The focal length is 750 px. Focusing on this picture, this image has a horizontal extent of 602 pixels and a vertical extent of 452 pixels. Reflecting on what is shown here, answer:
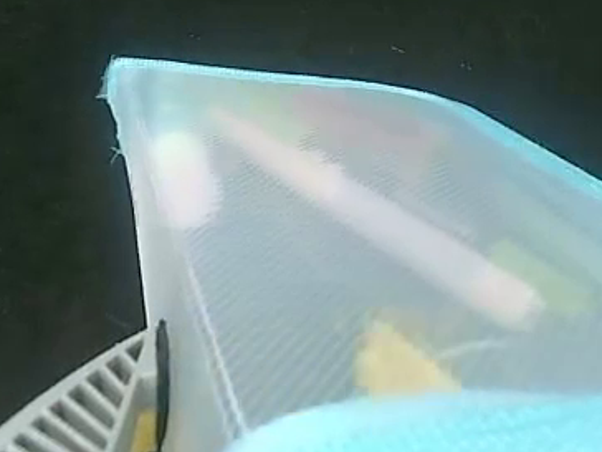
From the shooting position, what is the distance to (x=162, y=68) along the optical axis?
277mm

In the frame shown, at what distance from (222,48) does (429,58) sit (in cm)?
8.5

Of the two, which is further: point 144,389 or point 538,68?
point 538,68

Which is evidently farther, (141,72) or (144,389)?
(141,72)

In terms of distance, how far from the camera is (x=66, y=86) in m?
0.27

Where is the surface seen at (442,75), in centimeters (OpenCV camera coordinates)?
(5.7, -6.1, 31.3)

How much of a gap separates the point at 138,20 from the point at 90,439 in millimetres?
213

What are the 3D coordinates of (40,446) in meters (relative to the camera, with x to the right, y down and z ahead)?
(-0.037, 0.031, 0.103)

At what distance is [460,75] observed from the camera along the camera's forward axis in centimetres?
31.5

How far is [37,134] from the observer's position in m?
0.26

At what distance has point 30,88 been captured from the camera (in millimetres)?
268

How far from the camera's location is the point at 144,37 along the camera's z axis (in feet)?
0.94

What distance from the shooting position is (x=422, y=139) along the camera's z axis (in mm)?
286

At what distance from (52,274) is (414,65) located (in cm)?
16.5

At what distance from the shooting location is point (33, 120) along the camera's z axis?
264 millimetres

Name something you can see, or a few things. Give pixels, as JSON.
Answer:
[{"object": "stationery", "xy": [399, 211]}]

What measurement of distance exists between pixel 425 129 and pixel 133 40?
0.12 meters
